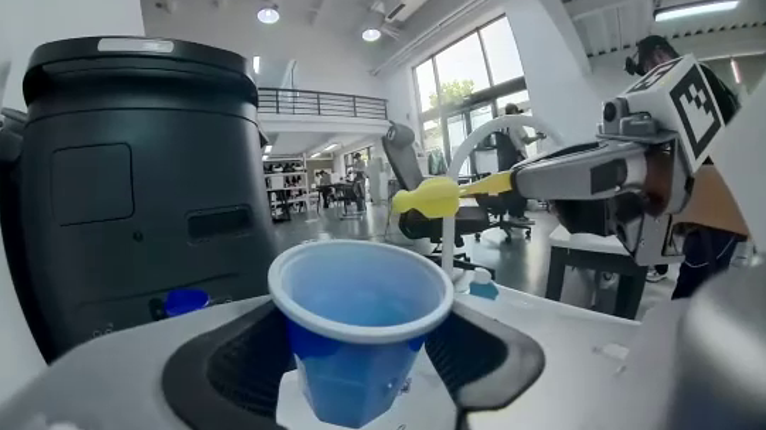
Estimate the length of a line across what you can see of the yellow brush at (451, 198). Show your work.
Real span ≈ 2.9 cm
Edge pixels: (450, 178), (453, 214)
Span in pixels = sqrt((453 - 450)^2 + (214 - 178)^2) = 36 px
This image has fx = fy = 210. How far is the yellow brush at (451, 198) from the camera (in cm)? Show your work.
Distance from the camera = focal length * real span / span in pixels = 210 * 2.9 / 36 = 16.9 cm
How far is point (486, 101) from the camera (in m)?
4.284
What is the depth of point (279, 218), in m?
4.578
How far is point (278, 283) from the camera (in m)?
0.083
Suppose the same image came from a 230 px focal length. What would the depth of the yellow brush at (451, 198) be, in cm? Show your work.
Distance from the camera = focal length * real span / span in pixels = 230 * 2.9 / 36 = 18.5 cm
